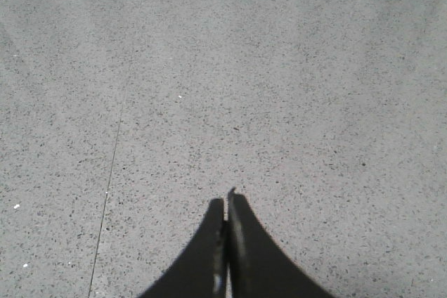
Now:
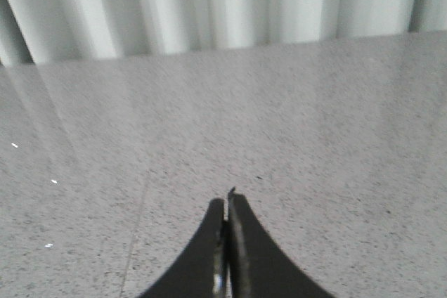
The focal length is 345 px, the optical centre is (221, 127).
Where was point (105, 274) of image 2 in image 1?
[78, 236]
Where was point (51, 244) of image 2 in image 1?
[18, 205]
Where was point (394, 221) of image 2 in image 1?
[368, 174]
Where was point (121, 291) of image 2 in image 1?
[96, 253]
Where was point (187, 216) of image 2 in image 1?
[161, 171]
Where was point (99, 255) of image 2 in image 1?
[70, 216]
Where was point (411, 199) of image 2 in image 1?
[387, 151]
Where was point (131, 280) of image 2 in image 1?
[105, 242]
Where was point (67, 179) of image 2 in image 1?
[29, 131]
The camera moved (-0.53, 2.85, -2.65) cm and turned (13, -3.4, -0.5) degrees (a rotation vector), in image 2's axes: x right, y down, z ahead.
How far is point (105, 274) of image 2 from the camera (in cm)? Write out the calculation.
Same point in image 1: (78, 236)
Lens distortion: small
With the camera's turn undone = (78, 236) rotated by (-13, 3.4, 0.5) degrees = (87, 325)
Parallax in y = 325 - 274 = 51 px
Pixels from centre = 325 - 127 = 198 px
Depth = (focal length * move down - pixels from centre * move ahead) / parallax = (345 * 2.85 - 198 * (-2.65)) / 51 = (983.25 - (-524.7)) / 51 = 1507.95 / 51 = 29.6 cm
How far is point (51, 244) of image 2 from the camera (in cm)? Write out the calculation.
Same point in image 1: (18, 205)
Lens distortion: small
With the camera's turn undone = (18, 205) rotated by (-13, 3.4, 0.5) degrees = (29, 287)
Parallax in y = 287 - 244 = 43 px
Pixels from centre = 287 - 127 = 160 px
Depth = (focal length * move down - pixels from centre * move ahead) / parallax = (345 * 2.85 - 160 * (-2.65)) / 43 = (983.25 - (-424)) / 43 = 1407.25 / 43 = 32.7 cm
